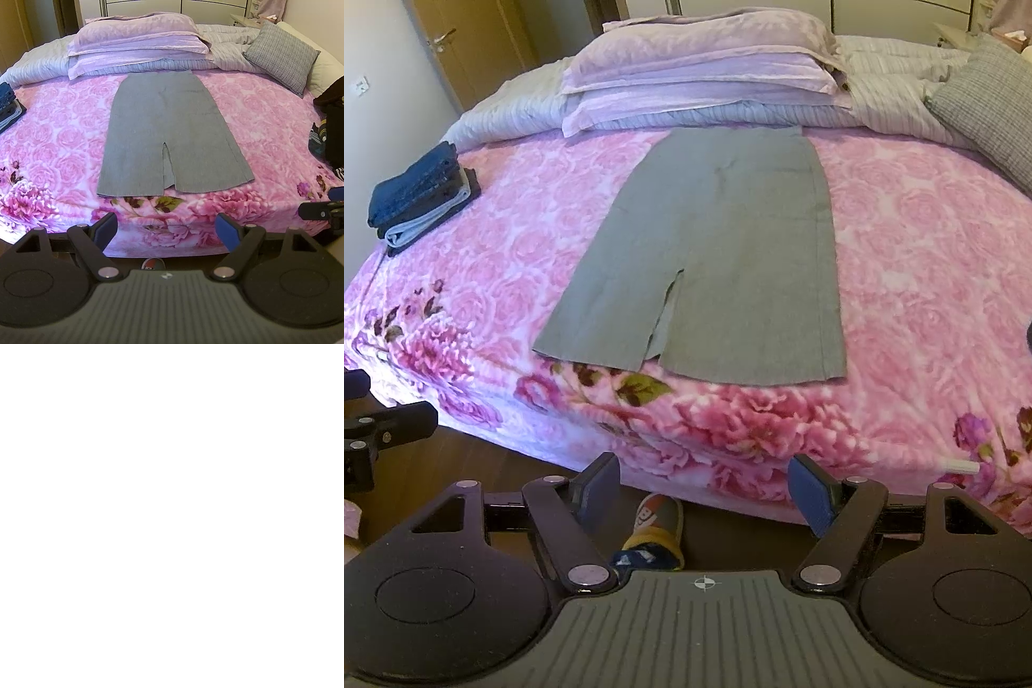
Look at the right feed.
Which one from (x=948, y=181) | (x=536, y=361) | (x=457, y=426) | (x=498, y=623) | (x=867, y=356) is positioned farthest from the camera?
(x=457, y=426)

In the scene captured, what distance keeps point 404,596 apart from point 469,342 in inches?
27.56

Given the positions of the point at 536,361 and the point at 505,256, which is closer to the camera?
the point at 536,361

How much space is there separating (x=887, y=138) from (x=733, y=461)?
853 mm

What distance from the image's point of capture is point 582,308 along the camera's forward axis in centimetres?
63.3

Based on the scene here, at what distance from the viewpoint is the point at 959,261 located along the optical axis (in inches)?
22.73

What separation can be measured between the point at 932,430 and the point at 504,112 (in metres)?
1.38

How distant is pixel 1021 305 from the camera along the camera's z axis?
50.6cm

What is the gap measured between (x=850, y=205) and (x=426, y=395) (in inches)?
38.43

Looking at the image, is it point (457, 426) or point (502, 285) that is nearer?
point (502, 285)

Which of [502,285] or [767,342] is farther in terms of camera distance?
[502,285]

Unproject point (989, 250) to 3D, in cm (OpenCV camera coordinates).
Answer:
(57.3, -18.9, 58.0)

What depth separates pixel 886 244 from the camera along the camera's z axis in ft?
2.04

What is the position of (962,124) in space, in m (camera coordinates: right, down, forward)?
(0.658, -0.555, 0.685)

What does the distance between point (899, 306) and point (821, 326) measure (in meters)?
0.14

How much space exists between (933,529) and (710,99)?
1.03 metres

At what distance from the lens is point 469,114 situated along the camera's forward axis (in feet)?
3.52

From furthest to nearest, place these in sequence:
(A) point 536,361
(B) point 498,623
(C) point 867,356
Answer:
1. (A) point 536,361
2. (C) point 867,356
3. (B) point 498,623

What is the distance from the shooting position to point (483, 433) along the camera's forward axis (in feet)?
2.60

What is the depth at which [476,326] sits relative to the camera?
2.162 feet

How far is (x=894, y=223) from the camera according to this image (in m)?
0.65

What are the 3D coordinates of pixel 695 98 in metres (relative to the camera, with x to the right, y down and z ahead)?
(0.014, -0.626, 0.869)

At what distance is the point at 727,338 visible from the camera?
55.5cm
